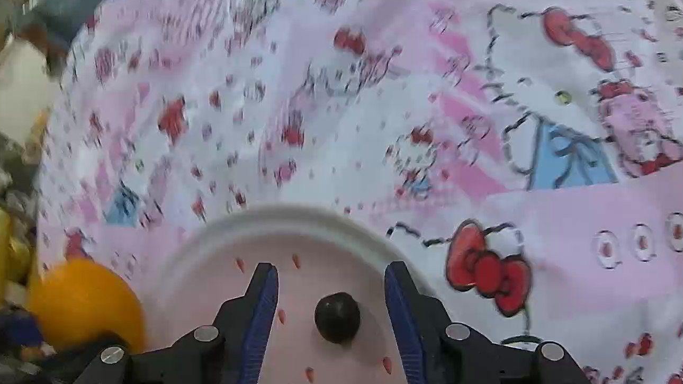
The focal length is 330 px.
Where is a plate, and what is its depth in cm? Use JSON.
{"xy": [291, 222], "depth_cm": 16.5}
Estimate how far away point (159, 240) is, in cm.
21.2
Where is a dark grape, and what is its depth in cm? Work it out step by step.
Location: (337, 316)
Edge pixels: (314, 312), (361, 323)
Size in the image = √((361 - 314)² + (323 - 312)²) = 48 px
True size ≈ 2.3 cm
Distance from the camera = focal length × true size / size in the image = 330 × 2.3 / 48 = 15.8 cm
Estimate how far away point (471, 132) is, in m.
0.16
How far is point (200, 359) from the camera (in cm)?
6.5
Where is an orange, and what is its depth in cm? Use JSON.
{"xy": [86, 303], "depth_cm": 10.7}
